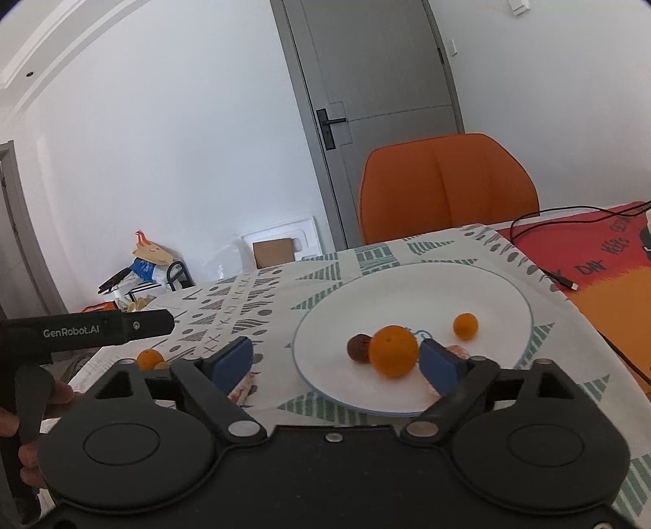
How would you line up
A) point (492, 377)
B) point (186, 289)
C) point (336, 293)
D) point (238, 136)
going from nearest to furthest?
point (492, 377) < point (336, 293) < point (186, 289) < point (238, 136)

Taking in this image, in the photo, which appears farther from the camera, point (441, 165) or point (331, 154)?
point (331, 154)

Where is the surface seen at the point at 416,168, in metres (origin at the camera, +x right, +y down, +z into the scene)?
(0.209, -0.260, 0.733)

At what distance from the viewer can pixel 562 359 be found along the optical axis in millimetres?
190

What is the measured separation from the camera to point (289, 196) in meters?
1.693

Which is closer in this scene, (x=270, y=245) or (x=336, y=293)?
(x=336, y=293)

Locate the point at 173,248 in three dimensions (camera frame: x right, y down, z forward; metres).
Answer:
(-1.077, -0.140, 1.821)

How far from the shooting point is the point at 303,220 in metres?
1.737

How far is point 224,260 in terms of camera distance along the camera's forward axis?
1661mm

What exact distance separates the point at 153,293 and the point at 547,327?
2.070 meters

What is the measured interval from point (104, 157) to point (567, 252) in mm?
2411

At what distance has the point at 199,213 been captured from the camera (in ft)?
5.697

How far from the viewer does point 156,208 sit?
1.718m

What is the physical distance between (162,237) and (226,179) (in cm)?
62.4

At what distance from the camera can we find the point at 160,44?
1.282 meters

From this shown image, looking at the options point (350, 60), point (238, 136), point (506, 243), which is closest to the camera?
point (506, 243)

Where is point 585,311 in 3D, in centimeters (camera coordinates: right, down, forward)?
(26.0, 4.4, 23.3)

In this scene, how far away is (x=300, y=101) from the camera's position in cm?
147.4

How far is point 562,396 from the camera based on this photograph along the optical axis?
0.206 ft

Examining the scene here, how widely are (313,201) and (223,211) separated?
55.5cm

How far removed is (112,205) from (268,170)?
1.201 meters

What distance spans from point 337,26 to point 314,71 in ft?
1.046

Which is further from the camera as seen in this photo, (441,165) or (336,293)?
(441,165)
